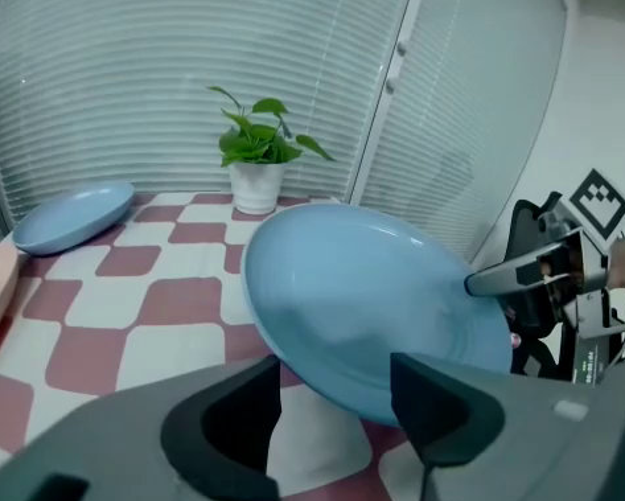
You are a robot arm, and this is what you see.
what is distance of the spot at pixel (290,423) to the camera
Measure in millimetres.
111 millimetres
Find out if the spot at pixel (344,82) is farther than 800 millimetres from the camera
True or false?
false
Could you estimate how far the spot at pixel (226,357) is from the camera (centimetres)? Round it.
15 centimetres
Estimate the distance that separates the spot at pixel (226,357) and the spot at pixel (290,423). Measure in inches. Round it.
3 inches
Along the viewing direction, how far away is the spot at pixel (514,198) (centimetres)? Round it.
83 centimetres
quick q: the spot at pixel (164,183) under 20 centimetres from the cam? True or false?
false
